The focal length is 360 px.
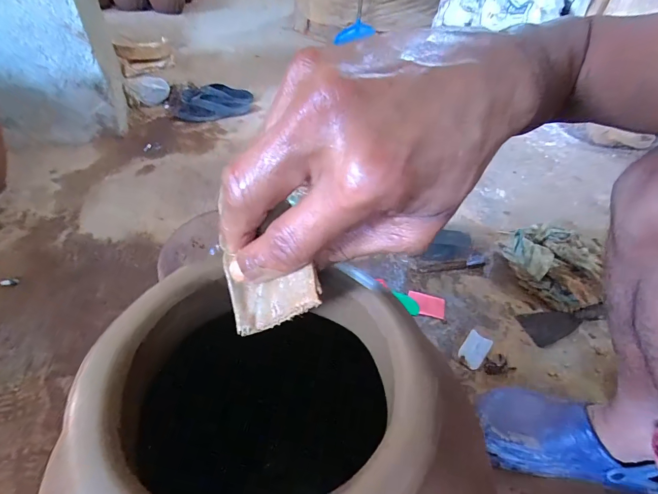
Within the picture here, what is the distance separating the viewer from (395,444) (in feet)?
0.430

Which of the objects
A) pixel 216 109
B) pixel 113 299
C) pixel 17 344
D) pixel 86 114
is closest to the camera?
pixel 17 344

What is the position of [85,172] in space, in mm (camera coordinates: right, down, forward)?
(-635, -194, 953)

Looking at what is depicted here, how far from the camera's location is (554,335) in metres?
0.656

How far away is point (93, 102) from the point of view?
3.284 feet

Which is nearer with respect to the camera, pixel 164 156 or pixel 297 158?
pixel 297 158

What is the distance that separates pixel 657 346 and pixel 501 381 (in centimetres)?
31.7

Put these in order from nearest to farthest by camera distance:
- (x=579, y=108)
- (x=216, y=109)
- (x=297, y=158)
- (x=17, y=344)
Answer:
(x=297, y=158)
(x=579, y=108)
(x=17, y=344)
(x=216, y=109)

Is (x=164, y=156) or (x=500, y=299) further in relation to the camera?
(x=164, y=156)

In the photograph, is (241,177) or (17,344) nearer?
(241,177)

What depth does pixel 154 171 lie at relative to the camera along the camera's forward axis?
0.973 m

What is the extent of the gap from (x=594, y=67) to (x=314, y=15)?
83.69 inches

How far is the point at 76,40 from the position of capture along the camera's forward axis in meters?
0.909

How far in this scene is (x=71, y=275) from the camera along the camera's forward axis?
693mm

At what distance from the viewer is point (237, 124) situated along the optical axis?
47.31 inches

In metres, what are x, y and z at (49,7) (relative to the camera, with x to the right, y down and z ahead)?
(-0.650, -0.556, 0.848)

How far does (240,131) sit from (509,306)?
0.925 meters

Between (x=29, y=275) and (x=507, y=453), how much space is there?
33.28 inches

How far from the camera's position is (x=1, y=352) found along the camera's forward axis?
560 mm

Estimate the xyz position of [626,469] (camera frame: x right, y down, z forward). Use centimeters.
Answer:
(35.9, 26.8, 44.0)

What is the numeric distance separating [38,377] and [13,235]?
379mm

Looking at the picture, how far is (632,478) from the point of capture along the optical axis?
0.439 meters

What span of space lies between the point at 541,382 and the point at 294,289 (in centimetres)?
58.7
